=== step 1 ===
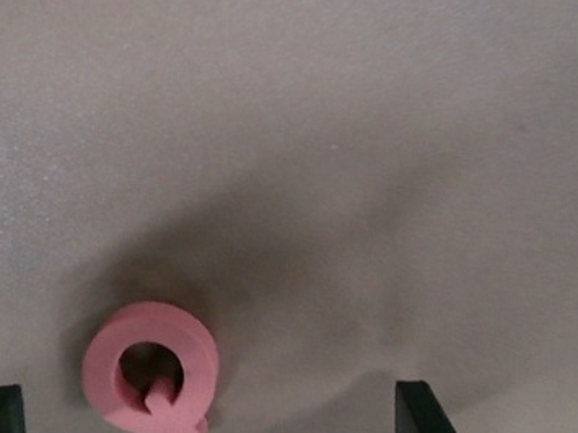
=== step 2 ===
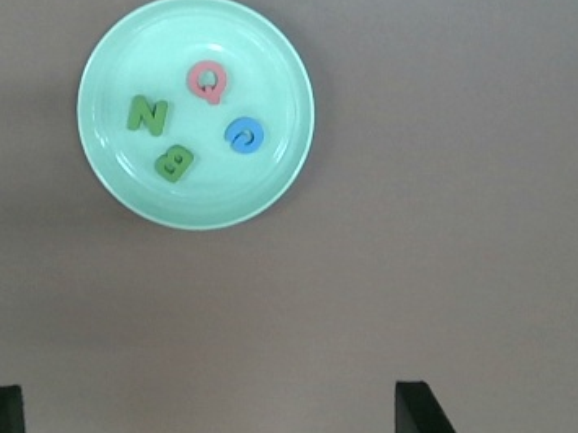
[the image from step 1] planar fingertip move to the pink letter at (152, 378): left by 0.6 in and up by 0.2 in
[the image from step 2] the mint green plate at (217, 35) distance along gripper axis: 15.2 in
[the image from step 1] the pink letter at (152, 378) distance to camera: 6.4 in
